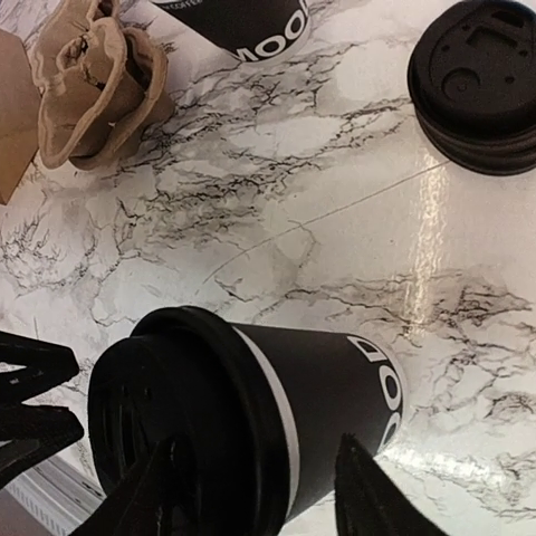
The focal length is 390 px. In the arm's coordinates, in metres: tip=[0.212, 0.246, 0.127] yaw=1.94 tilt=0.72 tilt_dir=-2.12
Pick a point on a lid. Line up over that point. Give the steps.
Lid: pixel (493, 78)
Going straight down, the gripper lands at: (252, 459)
Error right in the image ≈ 0.083 m
Error up in the image ≈ 0.137 m
Image right, in the arm's axes = (cos(yaw), sin(yaw)) = (cos(1.94), sin(1.94)) = (-0.361, 0.933)
Image up, in the arm's axes = (-sin(yaw), cos(yaw)) = (-0.933, -0.361)
Move = error right × image right + error up × image up = 0.083 × (-0.361, 0.933) + 0.137 × (-0.933, -0.361) = (-0.158, 0.028) m
Target = tip + move = (0.212, 0.246) + (-0.158, 0.028) = (0.054, 0.274) m
Distance to move = √((-0.158)² + 0.028²) = 0.160 m
Already lined up (within 0.02 m)? 0.160 ≥ 0.02, so no
